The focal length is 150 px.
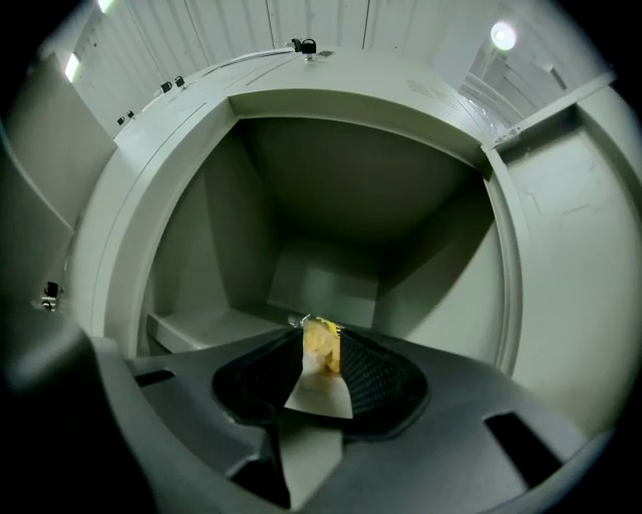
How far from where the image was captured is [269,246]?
37.2 centimetres

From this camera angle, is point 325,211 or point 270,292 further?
point 270,292

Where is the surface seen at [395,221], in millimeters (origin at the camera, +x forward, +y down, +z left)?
(253, -60, -135)

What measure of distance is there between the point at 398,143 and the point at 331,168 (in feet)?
0.28

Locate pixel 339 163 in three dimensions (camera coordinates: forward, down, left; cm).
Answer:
(16.1, -10.7, -2.2)

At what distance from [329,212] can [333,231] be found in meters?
0.10

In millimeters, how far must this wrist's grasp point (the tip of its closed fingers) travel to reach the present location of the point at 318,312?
349

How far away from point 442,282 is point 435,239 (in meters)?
0.07

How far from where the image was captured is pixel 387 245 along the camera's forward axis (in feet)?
1.24

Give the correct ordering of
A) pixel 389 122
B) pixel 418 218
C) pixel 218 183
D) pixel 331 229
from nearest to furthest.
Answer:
pixel 389 122, pixel 218 183, pixel 418 218, pixel 331 229

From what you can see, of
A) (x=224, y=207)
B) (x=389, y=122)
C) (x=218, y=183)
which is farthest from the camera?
(x=224, y=207)

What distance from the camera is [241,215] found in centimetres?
21.8

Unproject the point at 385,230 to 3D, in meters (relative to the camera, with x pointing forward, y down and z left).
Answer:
(0.299, -0.051, -0.136)

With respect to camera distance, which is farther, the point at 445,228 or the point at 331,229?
the point at 331,229

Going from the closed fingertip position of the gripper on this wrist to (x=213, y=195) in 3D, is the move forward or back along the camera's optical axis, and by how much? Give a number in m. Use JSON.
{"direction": "forward", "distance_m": 0.040}

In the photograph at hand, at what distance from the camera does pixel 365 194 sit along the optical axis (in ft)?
0.67

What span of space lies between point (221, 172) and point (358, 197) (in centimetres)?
18.7

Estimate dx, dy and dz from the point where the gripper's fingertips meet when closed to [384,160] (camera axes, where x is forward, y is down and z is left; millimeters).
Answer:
(28, -151, -73)

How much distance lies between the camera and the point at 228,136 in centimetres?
13.1

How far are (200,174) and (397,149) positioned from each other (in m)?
0.19

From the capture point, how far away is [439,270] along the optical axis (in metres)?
0.19

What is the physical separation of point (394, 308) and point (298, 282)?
0.904 ft

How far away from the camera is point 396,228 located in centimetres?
27.8

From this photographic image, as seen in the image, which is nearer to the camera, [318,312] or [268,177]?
[268,177]

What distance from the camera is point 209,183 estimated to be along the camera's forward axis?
0.13 meters

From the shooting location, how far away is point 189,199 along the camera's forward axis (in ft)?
0.37

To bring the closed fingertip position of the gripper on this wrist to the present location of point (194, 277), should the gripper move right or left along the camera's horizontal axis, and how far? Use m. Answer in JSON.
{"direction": "left", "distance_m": 0.141}
